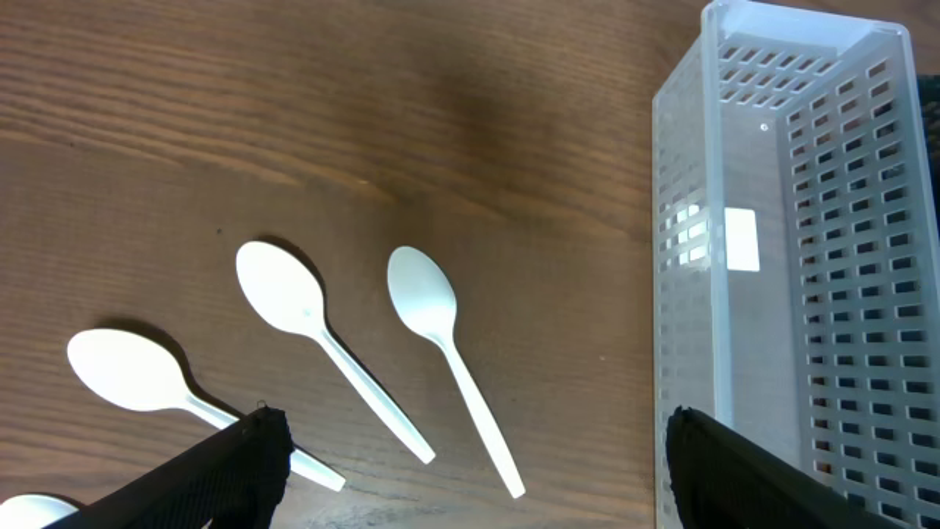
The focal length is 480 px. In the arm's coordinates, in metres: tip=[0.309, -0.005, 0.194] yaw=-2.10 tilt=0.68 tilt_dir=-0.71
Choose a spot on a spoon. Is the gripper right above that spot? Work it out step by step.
Spoon: at (419, 287)
Spot straight below the gripper: (422, 389)
Gap right in the image ≈ -0.004 m
Gap up in the image ≈ 0.062 m
Image right, in the arm's axes = (cos(yaw), sin(yaw)) = (cos(-2.10), sin(-2.10)) = (-0.505, -0.863)
Image up, in the arm's axes = (-sin(yaw), cos(yaw)) = (0.863, -0.505)
Move = gap right × image right + gap up × image up = -0.004 × (-0.505, -0.863) + 0.062 × (0.863, -0.505) = (0.056, -0.028) m
New position = tip + move = (0.309, -0.005) + (0.056, -0.028) = (0.365, -0.033) m
Distance to move = √(0.056² + (-0.028)²) = 0.063 m
Lined up (within 0.02 m)? 0.063 ≥ 0.02, so no
